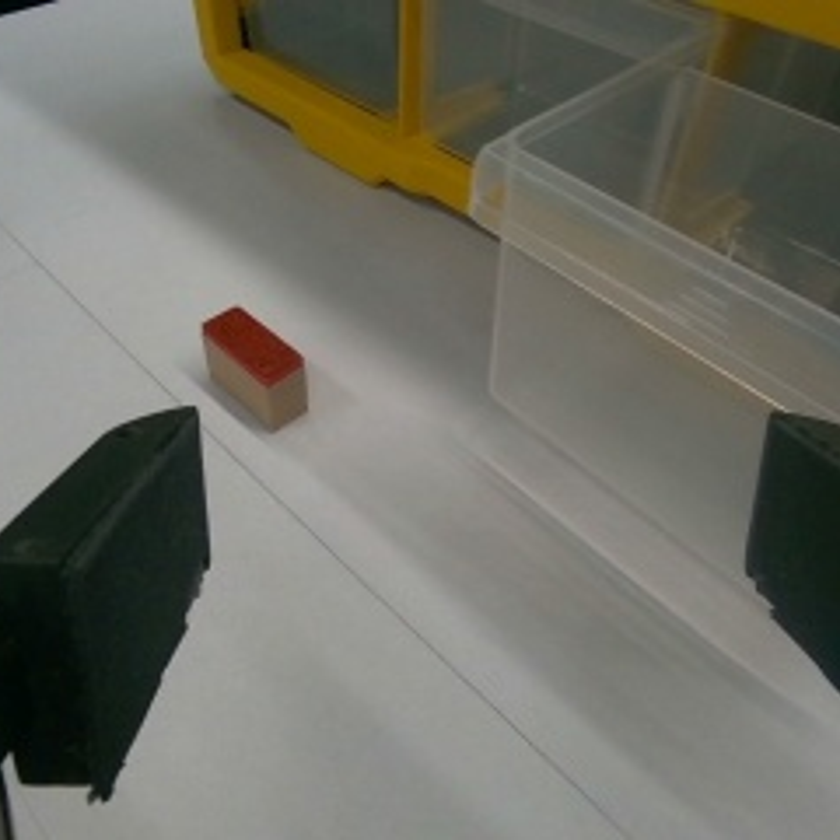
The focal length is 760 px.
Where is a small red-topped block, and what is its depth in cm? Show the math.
Location: (257, 369)
Opposite edges: (205, 323), (306, 409)
Apparent size = √((306 − 205)² + (409 − 323)²) = 133 px
Actual size ≈ 4.2 cm
Depth = focal length × actual size / apparent size = 760 × 4.2 / 133 = 24.0 cm
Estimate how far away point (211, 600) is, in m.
0.203
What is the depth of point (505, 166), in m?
0.155
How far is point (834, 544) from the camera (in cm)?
8.5
